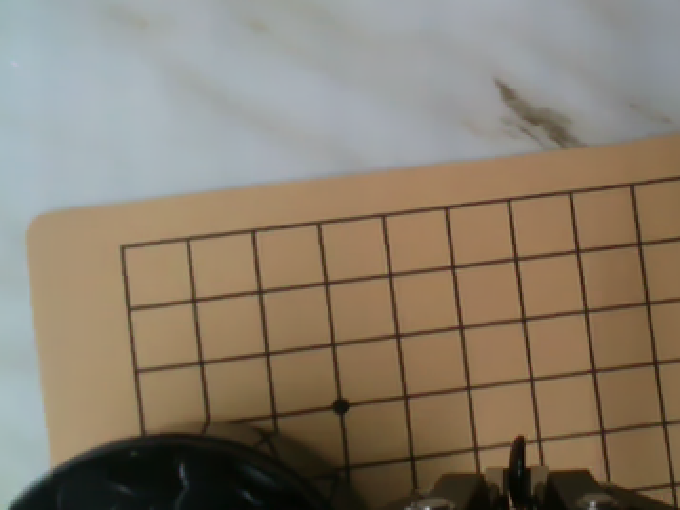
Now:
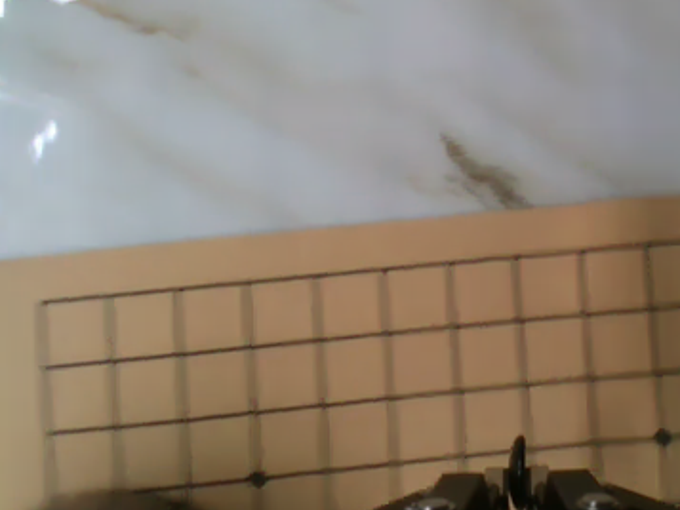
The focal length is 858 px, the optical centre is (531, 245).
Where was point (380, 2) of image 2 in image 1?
out of view
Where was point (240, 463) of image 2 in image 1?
[323, 392]
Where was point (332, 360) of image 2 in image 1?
[402, 294]
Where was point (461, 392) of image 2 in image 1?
[527, 320]
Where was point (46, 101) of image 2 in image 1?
[115, 56]
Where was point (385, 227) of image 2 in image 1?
[448, 167]
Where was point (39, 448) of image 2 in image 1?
[130, 385]
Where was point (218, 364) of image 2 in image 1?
[293, 302]
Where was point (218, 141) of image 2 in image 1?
[285, 91]
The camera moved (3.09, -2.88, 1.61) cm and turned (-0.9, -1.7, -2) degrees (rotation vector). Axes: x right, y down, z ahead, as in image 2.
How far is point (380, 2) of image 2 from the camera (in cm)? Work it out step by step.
Same point in image 1: out of view, so can't triangulate
Depth ≈ 30.9 cm
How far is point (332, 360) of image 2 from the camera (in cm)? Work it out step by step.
Same point in image 1: (402, 294)
Lens distortion: small
With the camera's turn undone = (402, 294) rotated by (0.9, 1.7, 2) degrees = (427, 276)
Parallax in x = 427 − 332 = 95 px
Pixels from centre = 427 − 531 = -104 px
Depth = (focal length × move right − pixels from centre × move ahead) ÷ parallax = (858 × 3.09 − (-104) × 1.61) ÷ 95 = (2651.22 − (-167.44)) ÷ 95 = 2818.66 ÷ 95 = 29.7 cm
